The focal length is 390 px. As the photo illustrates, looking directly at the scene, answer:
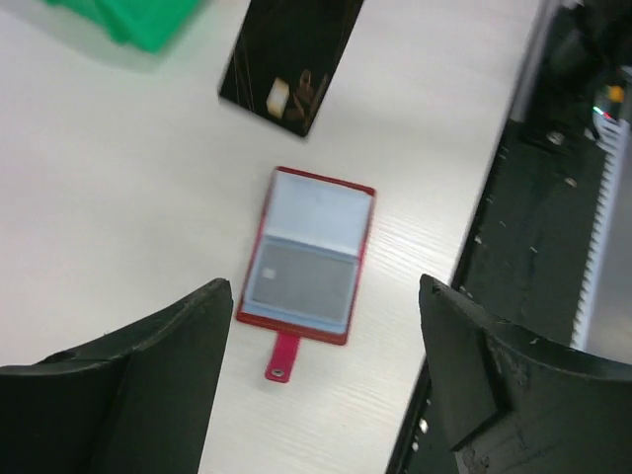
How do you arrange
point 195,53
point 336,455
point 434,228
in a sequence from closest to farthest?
point 336,455, point 434,228, point 195,53

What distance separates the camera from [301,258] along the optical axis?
35.8 centimetres

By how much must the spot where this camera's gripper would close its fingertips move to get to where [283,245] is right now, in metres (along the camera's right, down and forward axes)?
(-0.036, -0.012, 0.211)

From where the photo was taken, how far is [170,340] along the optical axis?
9.2 centimetres

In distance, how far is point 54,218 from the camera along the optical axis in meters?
0.359

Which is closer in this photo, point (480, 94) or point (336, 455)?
point (336, 455)

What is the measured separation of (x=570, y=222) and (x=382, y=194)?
200 mm

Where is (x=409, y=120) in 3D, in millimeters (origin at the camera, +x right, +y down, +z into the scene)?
(96, -127, 419)

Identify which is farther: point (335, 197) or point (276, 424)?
point (335, 197)

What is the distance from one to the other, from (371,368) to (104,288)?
0.830 ft

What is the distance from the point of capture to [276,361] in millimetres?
330

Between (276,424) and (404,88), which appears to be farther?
(404,88)

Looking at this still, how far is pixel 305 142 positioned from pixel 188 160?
12.0cm

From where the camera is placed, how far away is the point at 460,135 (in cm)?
42.1

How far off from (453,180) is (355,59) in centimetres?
17.5

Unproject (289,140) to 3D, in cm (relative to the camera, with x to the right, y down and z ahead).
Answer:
(-3.2, -10.1, 40.1)

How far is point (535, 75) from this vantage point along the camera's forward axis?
44.2 cm

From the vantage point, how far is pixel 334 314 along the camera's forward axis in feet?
1.142

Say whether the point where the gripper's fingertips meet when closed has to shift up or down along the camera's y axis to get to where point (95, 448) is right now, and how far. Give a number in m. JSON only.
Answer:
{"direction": "down", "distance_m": 0.018}

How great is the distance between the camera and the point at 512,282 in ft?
1.238

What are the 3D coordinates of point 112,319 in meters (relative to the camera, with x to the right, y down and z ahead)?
(-0.186, 0.073, 0.340)

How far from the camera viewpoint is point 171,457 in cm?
9.3

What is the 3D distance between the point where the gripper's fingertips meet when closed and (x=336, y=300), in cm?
20.5

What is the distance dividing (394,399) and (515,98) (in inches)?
14.03

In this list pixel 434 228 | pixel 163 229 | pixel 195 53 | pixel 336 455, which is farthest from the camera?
pixel 195 53

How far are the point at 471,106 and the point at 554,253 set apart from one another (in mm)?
183

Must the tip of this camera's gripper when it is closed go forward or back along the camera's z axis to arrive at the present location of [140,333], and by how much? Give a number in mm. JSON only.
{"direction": "back", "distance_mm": 59}
